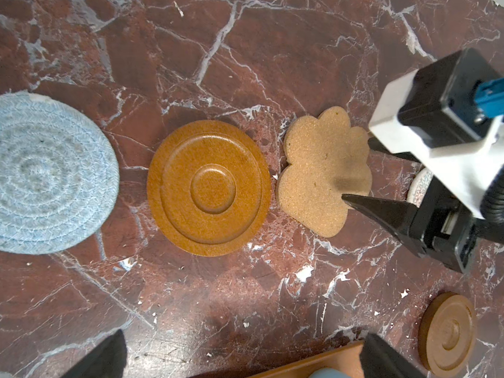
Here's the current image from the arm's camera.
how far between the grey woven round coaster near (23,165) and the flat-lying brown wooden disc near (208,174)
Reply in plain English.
The 3D distance between the grey woven round coaster near (23,165) and the flat-lying brown wooden disc near (208,174) comes to 5 inches.
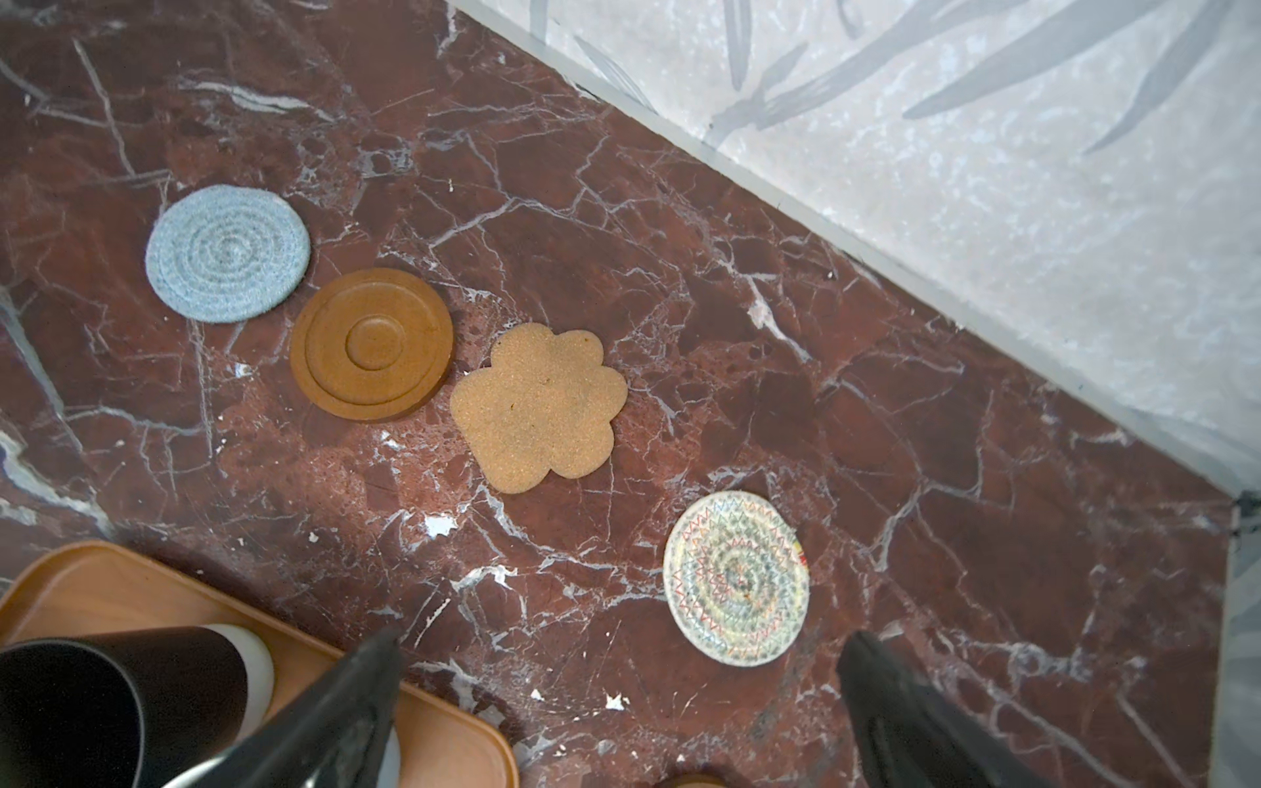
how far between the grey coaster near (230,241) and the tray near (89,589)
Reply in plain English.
The 3D distance between the grey coaster near (230,241) and the tray near (89,589) comes to 9 inches.
